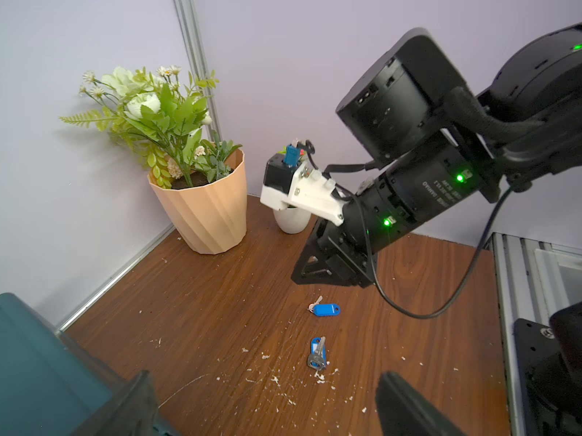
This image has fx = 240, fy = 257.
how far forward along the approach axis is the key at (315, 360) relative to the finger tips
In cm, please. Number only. 19.9
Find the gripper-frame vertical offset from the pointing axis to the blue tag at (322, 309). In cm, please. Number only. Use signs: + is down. 22.2
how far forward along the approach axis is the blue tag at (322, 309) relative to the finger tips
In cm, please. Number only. 27.7
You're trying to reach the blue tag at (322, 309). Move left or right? right
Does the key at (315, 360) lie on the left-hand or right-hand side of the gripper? right
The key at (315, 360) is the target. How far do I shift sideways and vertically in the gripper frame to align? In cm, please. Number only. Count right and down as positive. (8.2, 24.8)
